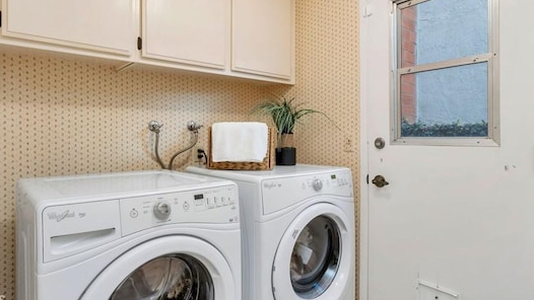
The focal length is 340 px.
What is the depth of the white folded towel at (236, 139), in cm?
179.5
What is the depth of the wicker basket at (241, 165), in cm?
183.9
